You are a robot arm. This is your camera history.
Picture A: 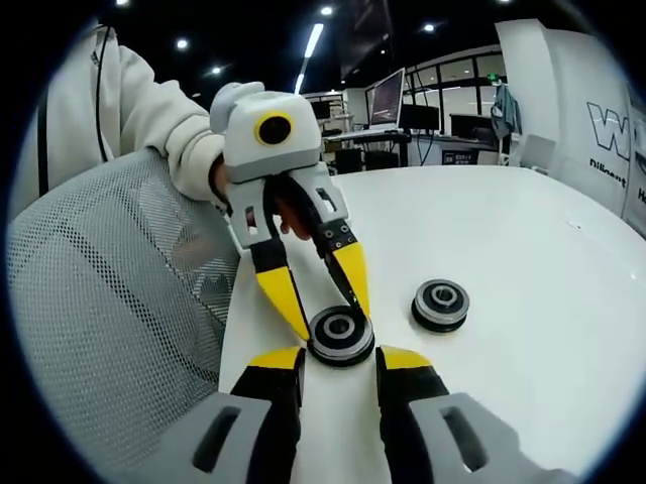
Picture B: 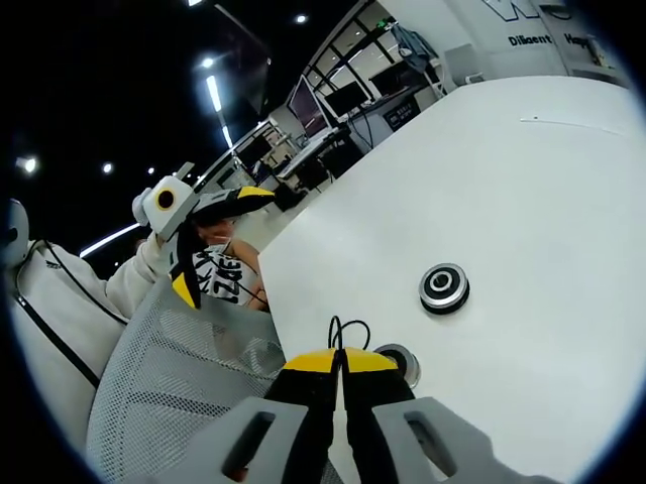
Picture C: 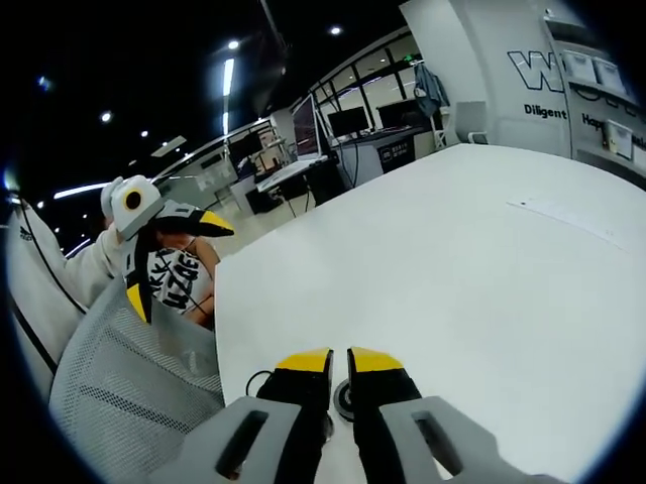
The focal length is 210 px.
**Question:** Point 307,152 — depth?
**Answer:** It's roughly 0.794 m from the lens.

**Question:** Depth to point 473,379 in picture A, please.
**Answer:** The depth is 0.093 m.

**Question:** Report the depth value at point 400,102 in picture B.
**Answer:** Maybe 1.727 m.

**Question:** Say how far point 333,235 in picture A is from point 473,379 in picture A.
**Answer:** About 0.135 m, straight-line.

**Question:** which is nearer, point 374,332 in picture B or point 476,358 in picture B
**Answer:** Point 476,358 in picture B, by the look of it.

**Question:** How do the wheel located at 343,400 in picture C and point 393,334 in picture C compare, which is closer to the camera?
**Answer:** The wheel located at 343,400 in picture C is in front.

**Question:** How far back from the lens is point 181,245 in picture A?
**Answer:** Roughly 0.193 m from the viewpoint.

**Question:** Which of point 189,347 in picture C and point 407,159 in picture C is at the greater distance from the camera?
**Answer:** Probably point 407,159 in picture C.

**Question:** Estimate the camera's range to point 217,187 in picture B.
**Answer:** Somewhere near 4.692 m.

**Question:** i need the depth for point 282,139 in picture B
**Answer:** Looks like 3.810 m.

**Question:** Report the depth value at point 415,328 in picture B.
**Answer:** The depth is 0.161 m.

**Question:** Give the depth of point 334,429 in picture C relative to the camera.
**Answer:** I'd say 0.137 m.

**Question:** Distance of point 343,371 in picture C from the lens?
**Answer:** Close to 0.188 m.

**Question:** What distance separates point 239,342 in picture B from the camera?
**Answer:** Point 239,342 in picture B sits about 0.258 m away.

